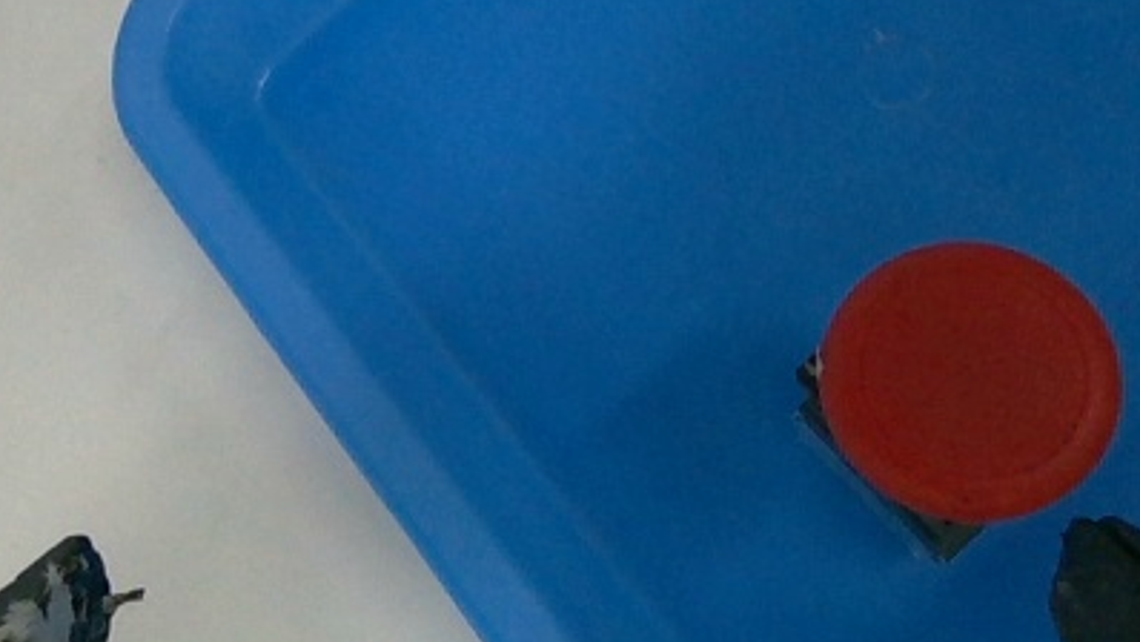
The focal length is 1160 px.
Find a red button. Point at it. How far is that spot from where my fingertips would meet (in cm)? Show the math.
Where the fingertips would meet: pixel (590, 573), depth ~ 10.0 cm
Red button: pixel (972, 379), depth ~ 15.2 cm
Ahead = object depth - fingertip depth = 15.2 - 10.0 = 5.2 cm
Right of the fingertips ~ 5.5 cm
Down from the fingertips ~ -1.4 cm
Total distance = sqrt(ahead**2 + right**2 + down**2) = sqrt(5.2**2 + 5.5**2 + (-1.4)**2) = 7.7 cm
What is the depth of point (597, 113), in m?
0.258
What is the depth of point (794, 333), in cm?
23.3
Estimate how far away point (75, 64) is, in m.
0.307
